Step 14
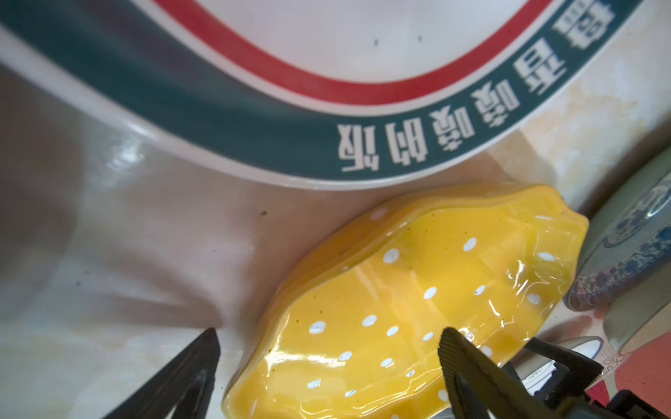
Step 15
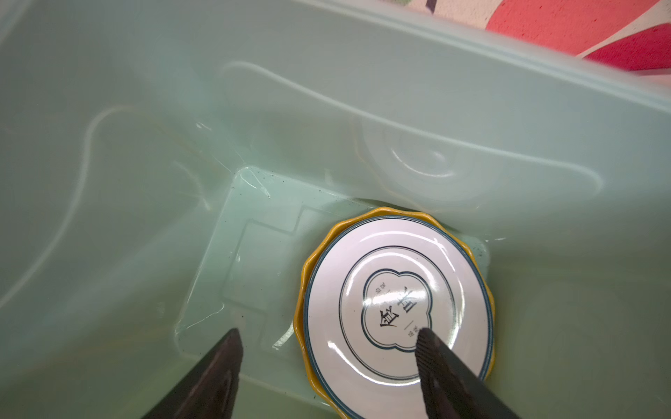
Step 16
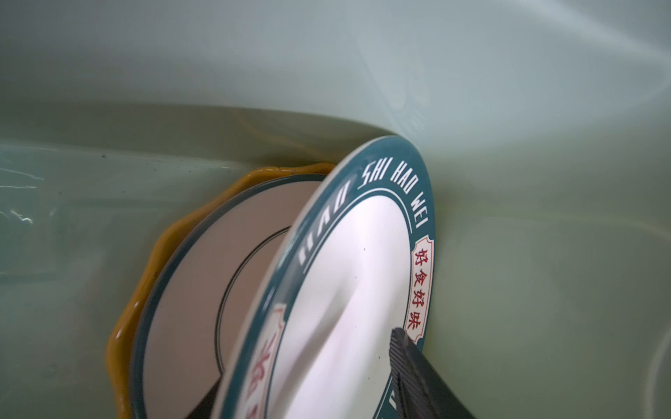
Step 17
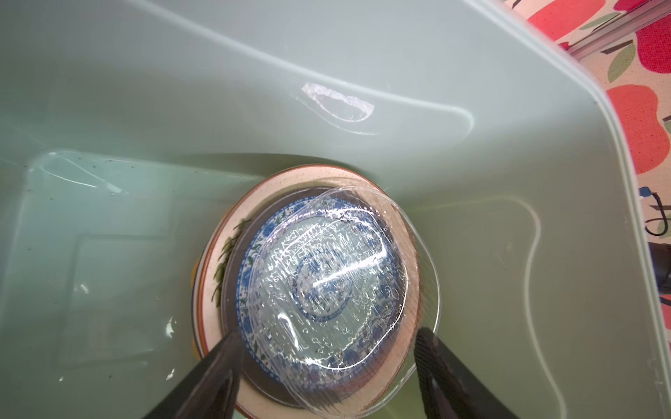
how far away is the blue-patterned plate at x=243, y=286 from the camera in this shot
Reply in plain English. In this image, the depth of the blue-patterned plate at x=243, y=286 is roughly 0.164 m.
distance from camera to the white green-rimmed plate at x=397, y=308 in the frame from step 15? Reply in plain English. The image puts the white green-rimmed plate at x=397, y=308 in the frame from step 15 at a depth of 0.234 m.
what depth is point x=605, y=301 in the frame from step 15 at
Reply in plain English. The estimated depth of point x=605, y=301 in the frame from step 15 from the camera is 0.153 m.
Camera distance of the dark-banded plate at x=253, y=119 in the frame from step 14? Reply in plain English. In camera coordinates, the dark-banded plate at x=253, y=119 in the frame from step 14 has a depth of 0.056 m.
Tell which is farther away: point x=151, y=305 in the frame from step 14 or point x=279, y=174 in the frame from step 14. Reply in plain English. Checking point x=151, y=305 in the frame from step 14 against point x=279, y=174 in the frame from step 14, the farther from the camera turns out to be point x=151, y=305 in the frame from step 14.
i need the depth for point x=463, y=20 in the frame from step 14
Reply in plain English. The image puts point x=463, y=20 in the frame from step 14 at a depth of 0.068 m.
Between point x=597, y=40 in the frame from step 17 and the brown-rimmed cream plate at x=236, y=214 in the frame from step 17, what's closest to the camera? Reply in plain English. In the depth comparison of point x=597, y=40 in the frame from step 17 and the brown-rimmed cream plate at x=236, y=214 in the frame from step 17, the closer one is the brown-rimmed cream plate at x=236, y=214 in the frame from step 17.
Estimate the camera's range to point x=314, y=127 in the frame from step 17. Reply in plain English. The depth of point x=314, y=127 in the frame from step 17 is 0.153 m.
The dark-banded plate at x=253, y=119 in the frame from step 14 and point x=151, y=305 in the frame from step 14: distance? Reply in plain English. Measured point to point, the dark-banded plate at x=253, y=119 in the frame from step 14 and point x=151, y=305 in the frame from step 14 are 0.080 m apart.
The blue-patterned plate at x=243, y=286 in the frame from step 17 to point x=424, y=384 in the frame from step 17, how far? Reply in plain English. The segment joining the blue-patterned plate at x=243, y=286 in the frame from step 17 and point x=424, y=384 in the frame from step 17 has a length of 0.124 m.
